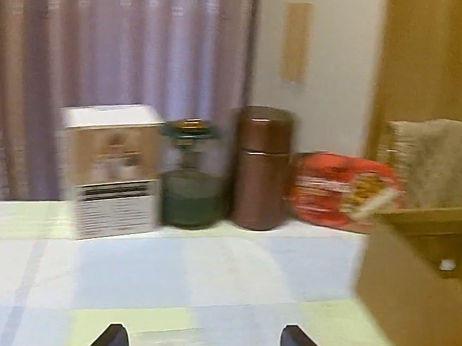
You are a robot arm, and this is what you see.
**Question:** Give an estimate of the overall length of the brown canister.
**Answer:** Lengthwise, the brown canister comes in at around 207 millimeters.

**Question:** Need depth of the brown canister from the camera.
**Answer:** The distance between the lens and the brown canister is 676 millimeters.

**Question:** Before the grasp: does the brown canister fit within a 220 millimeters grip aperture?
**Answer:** yes

